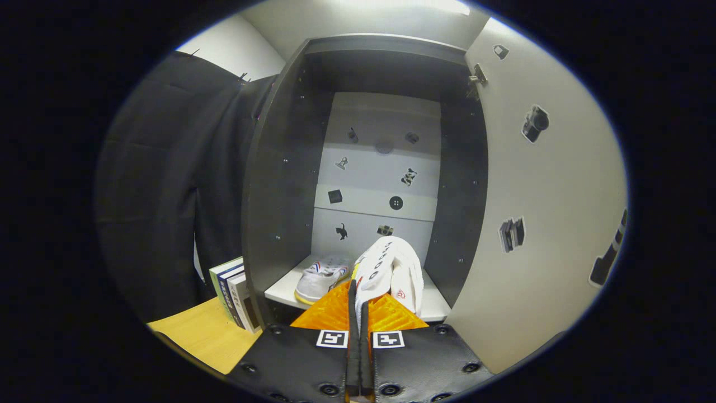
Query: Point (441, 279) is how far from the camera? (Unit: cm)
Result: Somewhere near 35.8 cm.
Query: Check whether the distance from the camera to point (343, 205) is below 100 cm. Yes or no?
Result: yes
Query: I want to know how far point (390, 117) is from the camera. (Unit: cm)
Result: Approximately 48.6 cm.
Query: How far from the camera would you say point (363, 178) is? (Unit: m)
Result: The depth is 0.509 m.
